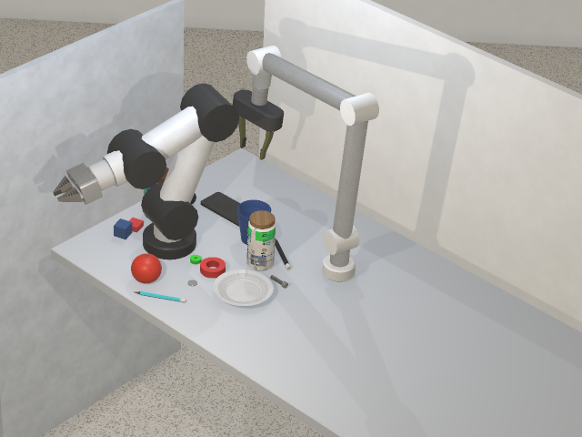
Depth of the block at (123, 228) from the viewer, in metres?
Measured from the camera, the block at (123, 228) is 3.93 m away.
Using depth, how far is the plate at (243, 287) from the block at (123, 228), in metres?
Measured in 3D, the distance from the plate at (243, 287) to the block at (123, 228) is 0.36 m.
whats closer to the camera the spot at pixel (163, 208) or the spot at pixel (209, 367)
In the depth comparison of the spot at pixel (163, 208) and the spot at pixel (209, 367), the closer one is the spot at pixel (163, 208).
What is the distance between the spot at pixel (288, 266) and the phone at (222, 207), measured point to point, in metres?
In the real scene, the spot at pixel (288, 266) and the phone at (222, 207) are separated by 0.30 m, point to point.
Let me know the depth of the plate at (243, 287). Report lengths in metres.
The z-distance from the camera to the plate at (243, 287) is 3.80 m.
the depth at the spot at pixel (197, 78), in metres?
The z-distance from the camera to the spot at pixel (197, 78) is 6.34 m.
